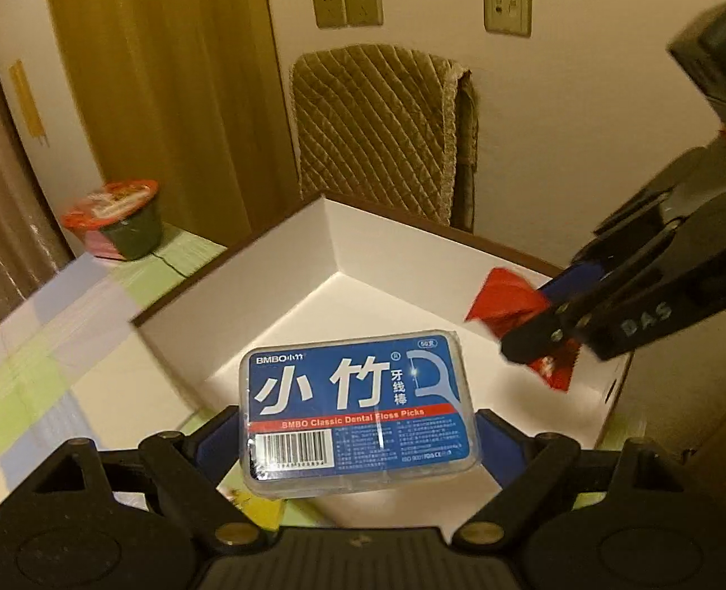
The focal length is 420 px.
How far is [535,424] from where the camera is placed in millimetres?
330

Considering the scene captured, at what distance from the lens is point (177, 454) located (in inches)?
3.33

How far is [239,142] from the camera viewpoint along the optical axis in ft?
3.00

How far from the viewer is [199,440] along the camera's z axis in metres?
0.11

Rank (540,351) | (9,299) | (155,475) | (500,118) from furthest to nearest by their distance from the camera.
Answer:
1. (9,299)
2. (500,118)
3. (540,351)
4. (155,475)

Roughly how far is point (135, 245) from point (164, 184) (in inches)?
10.57

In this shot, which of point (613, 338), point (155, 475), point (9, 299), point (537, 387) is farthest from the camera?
point (9, 299)

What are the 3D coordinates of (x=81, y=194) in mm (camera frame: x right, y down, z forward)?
(-675, -249, 818)

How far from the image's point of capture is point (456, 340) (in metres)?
0.15

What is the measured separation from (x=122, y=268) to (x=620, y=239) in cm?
65.2

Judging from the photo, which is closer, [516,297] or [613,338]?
[613,338]

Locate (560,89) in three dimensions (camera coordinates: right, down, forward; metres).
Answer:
(0.342, -0.361, 0.606)

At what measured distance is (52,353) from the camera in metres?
0.46

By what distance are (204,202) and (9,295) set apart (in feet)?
3.34

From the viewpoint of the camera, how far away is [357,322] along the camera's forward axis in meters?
0.45

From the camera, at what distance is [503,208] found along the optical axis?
83.0 cm

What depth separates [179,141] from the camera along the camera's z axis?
0.77m

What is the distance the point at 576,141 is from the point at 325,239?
0.51 metres

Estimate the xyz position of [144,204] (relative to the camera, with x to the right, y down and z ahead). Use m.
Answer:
(-0.323, -0.137, 0.550)

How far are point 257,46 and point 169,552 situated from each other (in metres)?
1.03

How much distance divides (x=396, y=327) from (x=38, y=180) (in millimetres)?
1390

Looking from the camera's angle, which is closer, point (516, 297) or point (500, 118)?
point (516, 297)

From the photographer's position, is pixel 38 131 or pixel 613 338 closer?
pixel 613 338
